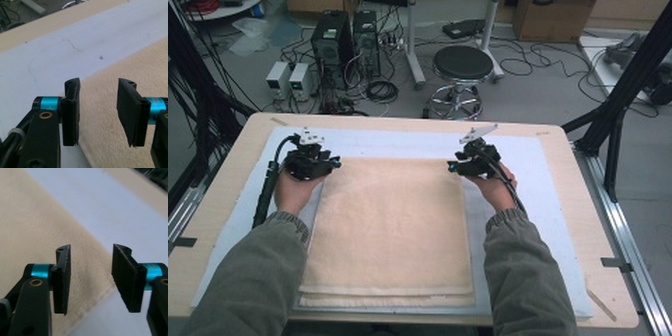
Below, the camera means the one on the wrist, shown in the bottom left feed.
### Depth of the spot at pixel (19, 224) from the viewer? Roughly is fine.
about 176 mm

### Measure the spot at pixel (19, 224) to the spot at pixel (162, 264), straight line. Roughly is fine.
about 155 mm

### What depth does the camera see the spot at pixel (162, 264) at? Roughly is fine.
about 83 mm

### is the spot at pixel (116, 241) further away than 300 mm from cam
no

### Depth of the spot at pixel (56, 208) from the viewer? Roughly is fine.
about 196 mm

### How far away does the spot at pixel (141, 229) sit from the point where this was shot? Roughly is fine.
about 202 mm

